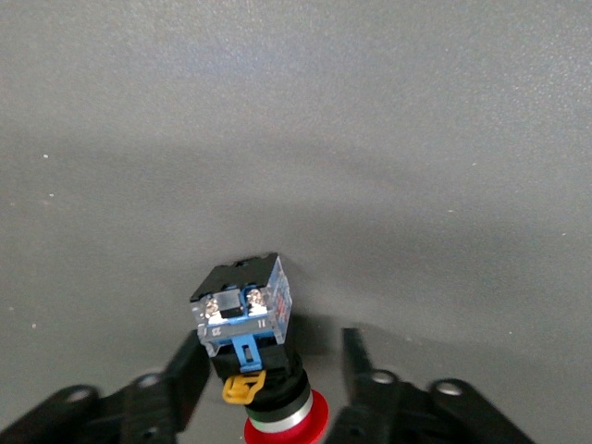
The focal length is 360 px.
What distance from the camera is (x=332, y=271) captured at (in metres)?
0.158

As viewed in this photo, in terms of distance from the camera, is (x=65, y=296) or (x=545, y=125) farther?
(x=65, y=296)

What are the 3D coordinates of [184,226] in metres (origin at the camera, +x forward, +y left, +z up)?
(0.158, 0.050, 0.000)

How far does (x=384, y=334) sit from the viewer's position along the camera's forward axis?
0.165 metres

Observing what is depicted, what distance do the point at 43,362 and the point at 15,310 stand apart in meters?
0.031

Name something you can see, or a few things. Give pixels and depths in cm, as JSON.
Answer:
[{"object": "red button", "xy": [244, 310], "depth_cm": 12.1}]

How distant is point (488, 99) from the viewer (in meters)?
0.134

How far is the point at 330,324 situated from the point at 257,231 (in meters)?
0.055

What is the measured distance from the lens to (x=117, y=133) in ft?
0.487

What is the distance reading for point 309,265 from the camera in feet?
0.520

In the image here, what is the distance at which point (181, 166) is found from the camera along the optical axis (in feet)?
0.493

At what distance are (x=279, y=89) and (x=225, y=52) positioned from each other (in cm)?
2.5

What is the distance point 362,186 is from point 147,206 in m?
0.093

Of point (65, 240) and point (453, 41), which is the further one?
point (65, 240)

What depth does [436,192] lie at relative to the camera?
0.146 meters

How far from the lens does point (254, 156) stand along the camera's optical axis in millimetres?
147

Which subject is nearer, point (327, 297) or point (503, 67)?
point (503, 67)

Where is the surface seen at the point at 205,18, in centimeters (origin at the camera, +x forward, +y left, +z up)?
(13.4, 3.5, 7.8)
